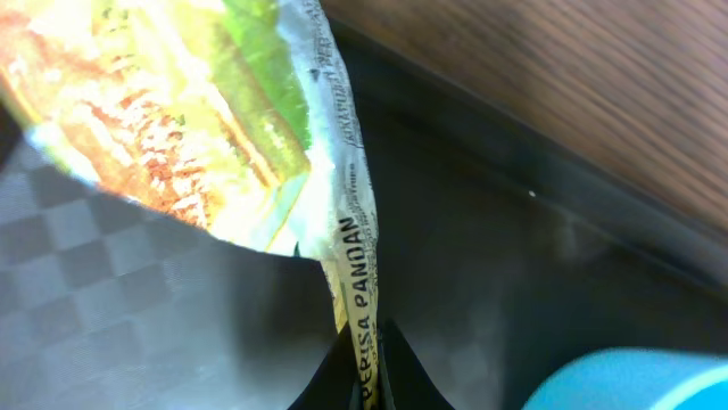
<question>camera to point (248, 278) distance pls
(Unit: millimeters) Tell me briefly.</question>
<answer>Close to 116 millimetres.</answer>
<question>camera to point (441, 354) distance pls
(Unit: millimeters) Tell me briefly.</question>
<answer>Close to 127 millimetres.</answer>
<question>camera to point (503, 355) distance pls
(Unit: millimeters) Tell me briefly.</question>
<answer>Close to 131 millimetres.</answer>
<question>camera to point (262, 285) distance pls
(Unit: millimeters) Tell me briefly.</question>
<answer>Close to 117 millimetres.</answer>
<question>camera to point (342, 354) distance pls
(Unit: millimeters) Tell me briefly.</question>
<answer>Close to 71 millimetres.</answer>
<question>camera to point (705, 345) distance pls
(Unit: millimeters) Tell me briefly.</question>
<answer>Close to 147 millimetres.</answer>
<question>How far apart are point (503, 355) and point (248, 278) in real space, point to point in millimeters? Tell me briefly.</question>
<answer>About 92 millimetres, straight-line.</answer>
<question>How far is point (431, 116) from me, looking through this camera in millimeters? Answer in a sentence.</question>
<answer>The camera is 126 millimetres from point (431, 116).</answer>
